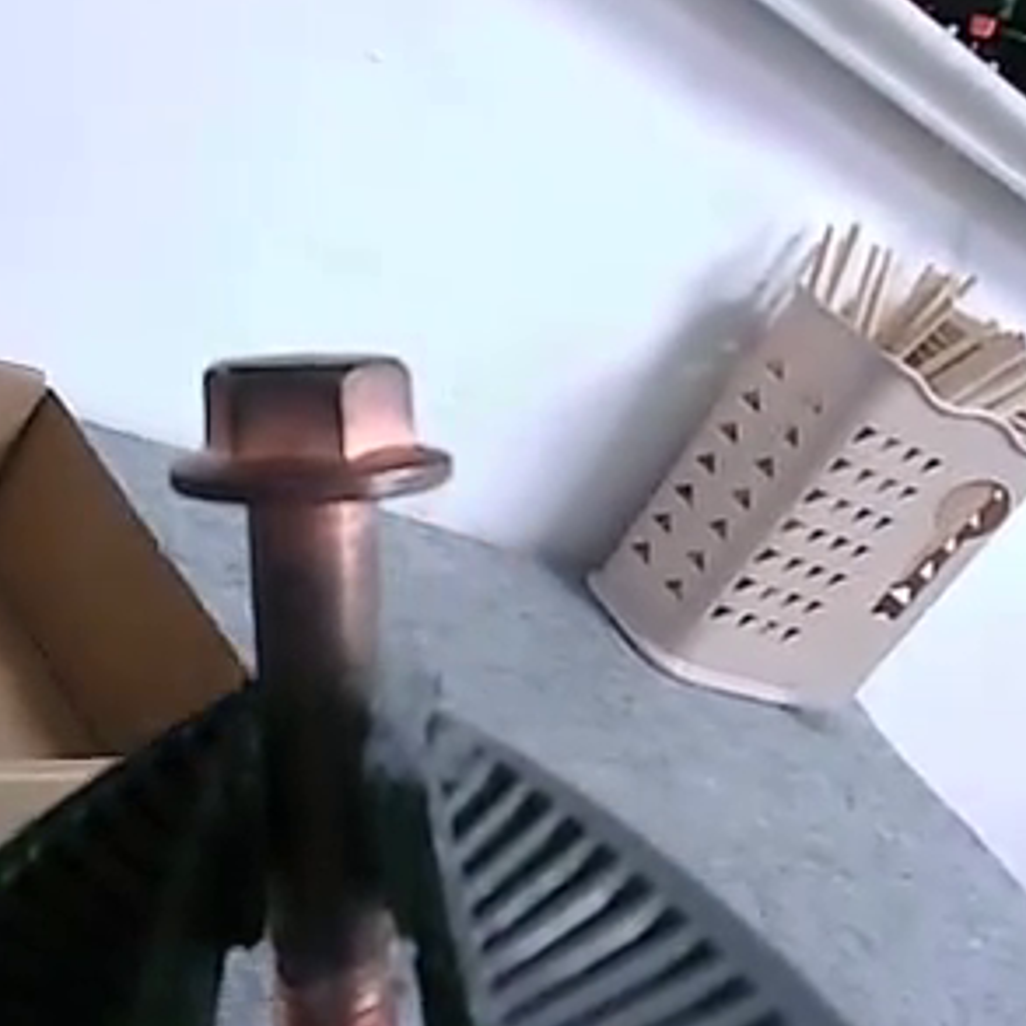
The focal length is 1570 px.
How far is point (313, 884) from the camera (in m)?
0.119
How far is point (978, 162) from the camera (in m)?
0.665
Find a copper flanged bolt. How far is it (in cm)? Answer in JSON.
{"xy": [313, 435], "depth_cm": 11.4}
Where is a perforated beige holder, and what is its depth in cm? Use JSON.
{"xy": [835, 495], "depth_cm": 63.8}
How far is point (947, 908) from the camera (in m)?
0.615
